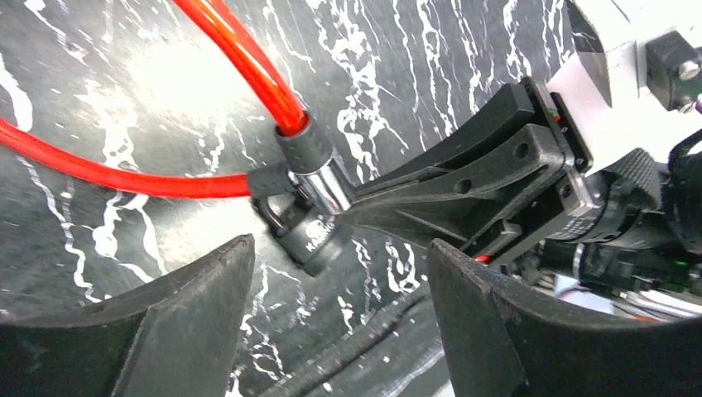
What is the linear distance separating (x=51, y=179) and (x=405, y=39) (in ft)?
1.070

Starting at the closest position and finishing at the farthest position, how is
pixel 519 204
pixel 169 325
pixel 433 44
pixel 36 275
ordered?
1. pixel 169 325
2. pixel 519 204
3. pixel 36 275
4. pixel 433 44

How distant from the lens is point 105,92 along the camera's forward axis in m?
0.235

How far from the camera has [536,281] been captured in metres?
0.549

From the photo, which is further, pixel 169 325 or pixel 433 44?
pixel 433 44

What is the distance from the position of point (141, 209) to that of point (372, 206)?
0.167 m

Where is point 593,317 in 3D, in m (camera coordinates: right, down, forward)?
(0.048, 0.022, 0.069)

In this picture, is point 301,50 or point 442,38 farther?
point 442,38

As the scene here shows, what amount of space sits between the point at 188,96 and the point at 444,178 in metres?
0.195

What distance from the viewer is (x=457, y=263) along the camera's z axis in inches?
4.36

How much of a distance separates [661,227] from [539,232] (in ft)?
0.288

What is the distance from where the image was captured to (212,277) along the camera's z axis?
103mm

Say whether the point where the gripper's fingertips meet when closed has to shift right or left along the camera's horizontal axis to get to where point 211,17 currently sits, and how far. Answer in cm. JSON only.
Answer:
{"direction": "left", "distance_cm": 4.4}

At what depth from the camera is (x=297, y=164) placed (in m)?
0.173

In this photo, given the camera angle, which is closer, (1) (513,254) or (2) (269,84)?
(2) (269,84)

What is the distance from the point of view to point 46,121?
22.0 centimetres

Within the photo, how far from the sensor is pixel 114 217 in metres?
0.245

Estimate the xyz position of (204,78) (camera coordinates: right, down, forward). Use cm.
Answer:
(-10.5, -9.3, 26.7)

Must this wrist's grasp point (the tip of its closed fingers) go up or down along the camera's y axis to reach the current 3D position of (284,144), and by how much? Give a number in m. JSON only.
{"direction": "up", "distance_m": 0.044}

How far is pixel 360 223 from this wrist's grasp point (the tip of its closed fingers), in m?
0.077

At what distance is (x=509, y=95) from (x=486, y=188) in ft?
0.152

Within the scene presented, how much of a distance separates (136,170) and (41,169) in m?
0.052

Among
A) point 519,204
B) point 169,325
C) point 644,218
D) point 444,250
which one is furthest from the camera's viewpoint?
point 644,218

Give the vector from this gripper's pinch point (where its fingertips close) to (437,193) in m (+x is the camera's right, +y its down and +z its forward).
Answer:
(0.051, -0.022, 0.039)

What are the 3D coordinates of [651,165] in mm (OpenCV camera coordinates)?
(134, -16, 154)

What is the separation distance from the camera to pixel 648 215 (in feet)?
0.639

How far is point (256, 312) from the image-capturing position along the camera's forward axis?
310 millimetres
